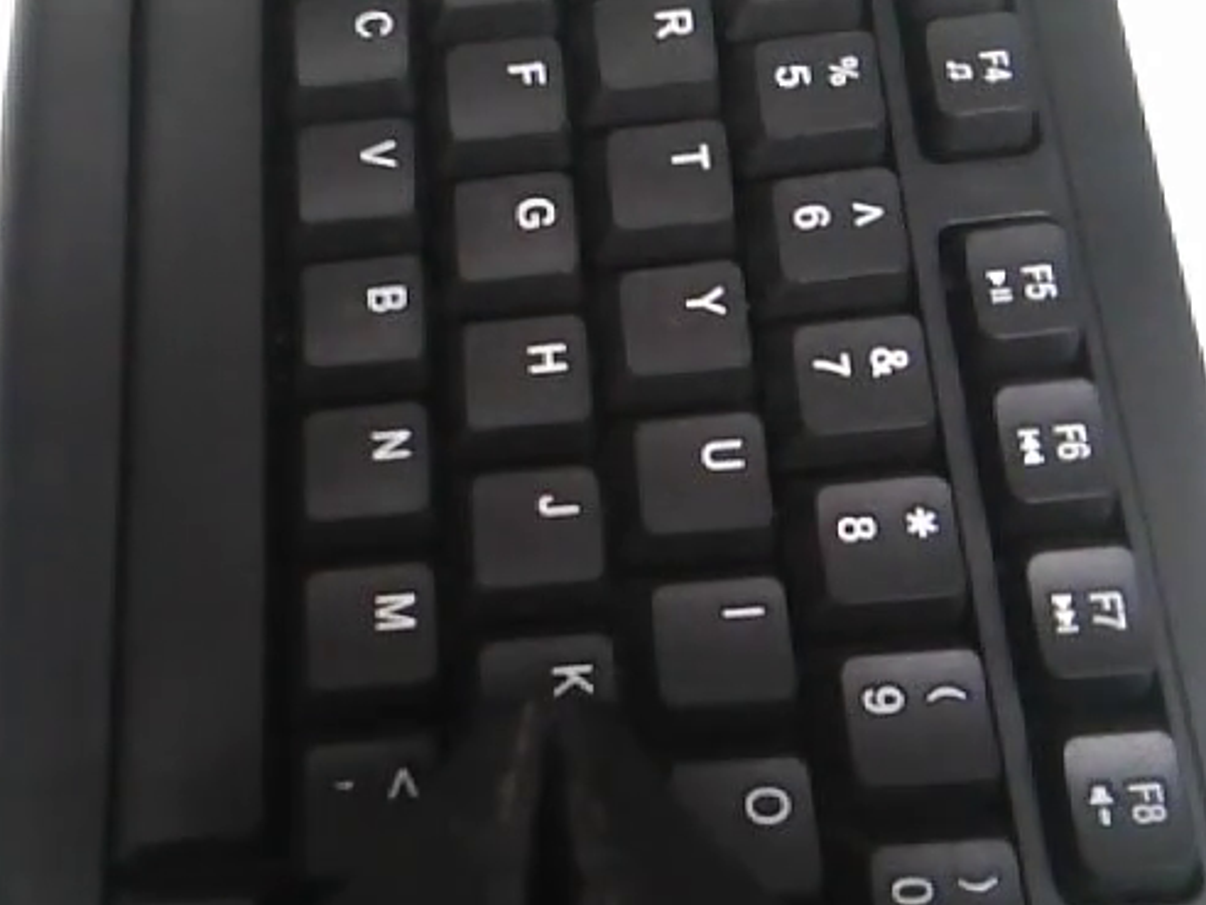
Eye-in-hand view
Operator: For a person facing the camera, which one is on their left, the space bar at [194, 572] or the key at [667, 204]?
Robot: the key
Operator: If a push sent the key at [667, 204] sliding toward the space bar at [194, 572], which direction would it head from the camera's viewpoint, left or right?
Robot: left
